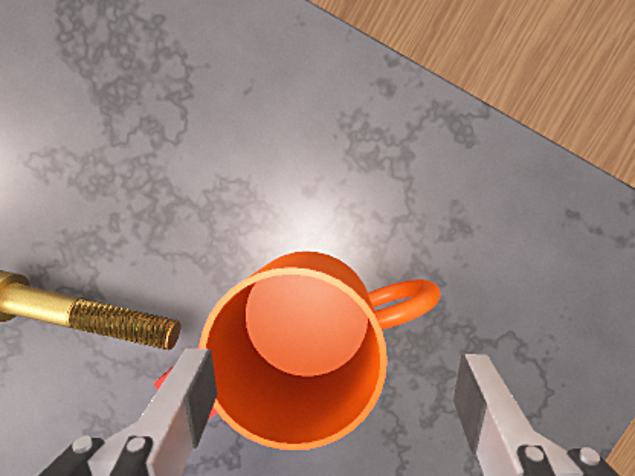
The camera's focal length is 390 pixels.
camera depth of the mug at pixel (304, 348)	260 mm
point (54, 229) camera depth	269 mm
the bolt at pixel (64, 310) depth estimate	246 mm
